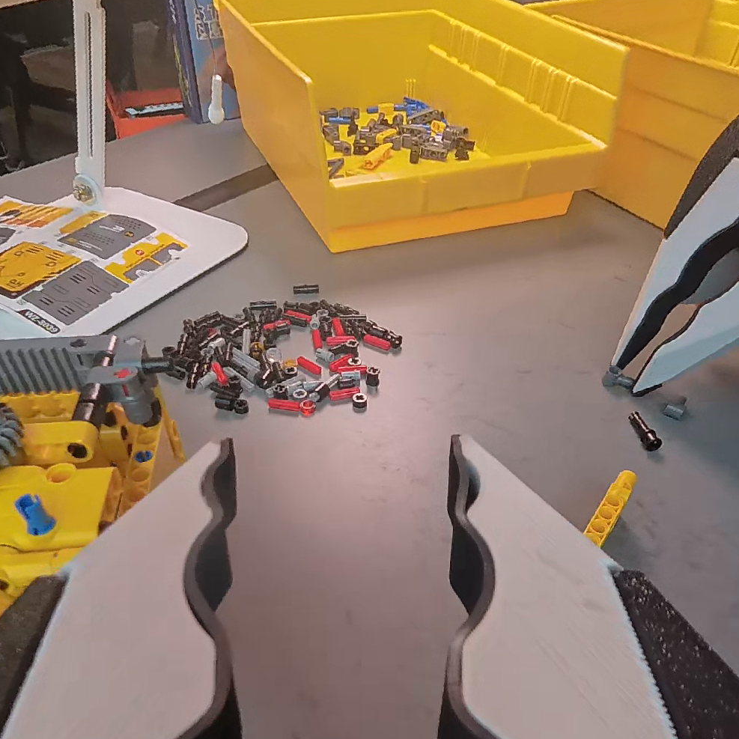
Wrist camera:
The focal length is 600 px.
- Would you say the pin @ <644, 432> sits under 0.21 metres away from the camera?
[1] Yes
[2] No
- [2] No
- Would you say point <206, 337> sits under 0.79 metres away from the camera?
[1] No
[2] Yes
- [2] Yes
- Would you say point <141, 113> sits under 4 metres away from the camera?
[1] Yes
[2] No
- [1] Yes
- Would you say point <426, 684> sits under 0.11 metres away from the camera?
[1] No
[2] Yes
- [1] No
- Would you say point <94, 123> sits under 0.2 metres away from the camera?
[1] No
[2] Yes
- [1] No
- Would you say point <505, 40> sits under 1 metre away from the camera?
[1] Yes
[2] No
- [1] Yes
